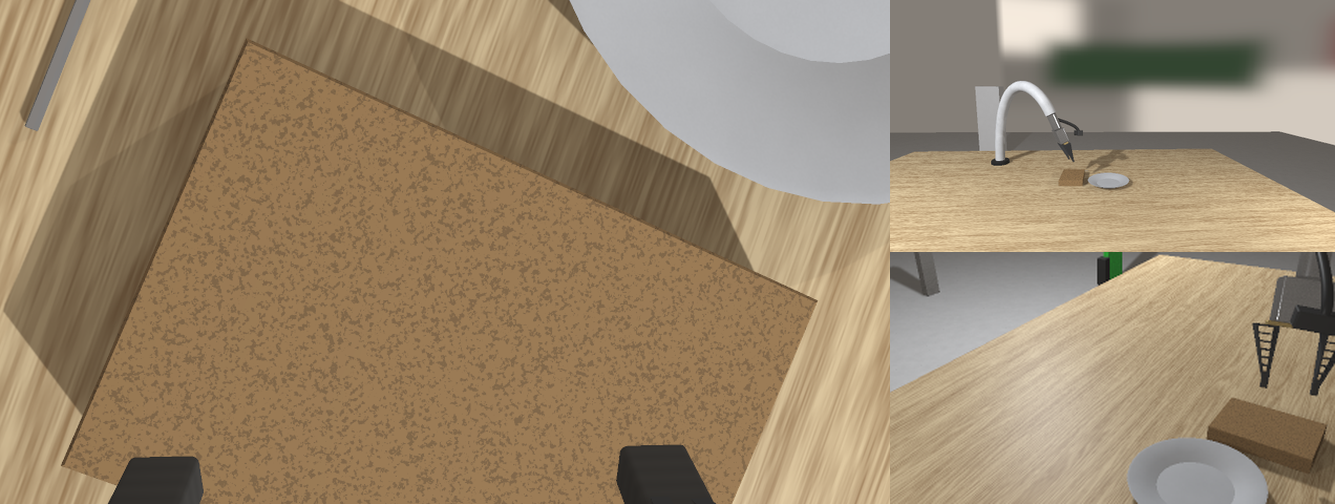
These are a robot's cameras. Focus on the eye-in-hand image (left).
Prompt: Based on the wrist camera, what up or down move of the end effector aligns it with the driver bit @ x=57, y=64? A rough figure will do.
Response: Up 4 centimetres

Prompt: What's the horizontal offset of the driver bit @ x=57, y=64 from the tool tip in this view? A rough figure will do.
Response: Left 8 centimetres

Prompt: What forward advance puts the fingertips level with the driver bit @ x=57, y=64? A rough figure will do.
Response: 10 centimetres

Prompt: Euclidean distance, fingertips → the box @ x=421, y=320? A rough figure will do.
Response: 6 centimetres

